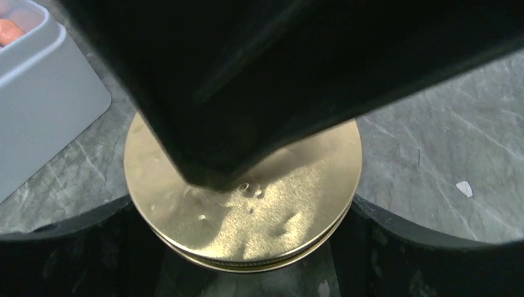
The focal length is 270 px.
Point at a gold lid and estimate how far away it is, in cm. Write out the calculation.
Position in the image: (271, 210)
Opposite edges: (127, 185), (353, 195)
Size in pixels = √((353 - 127)² + (195 - 185)²) = 226 px
Physical size ≈ 7.0 cm
Depth = focal length · physical size / size in pixels = 270 · 7.0 / 226 = 8.4 cm
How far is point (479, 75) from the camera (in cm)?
20.5
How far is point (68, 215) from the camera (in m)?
0.143
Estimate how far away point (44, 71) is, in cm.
13.1
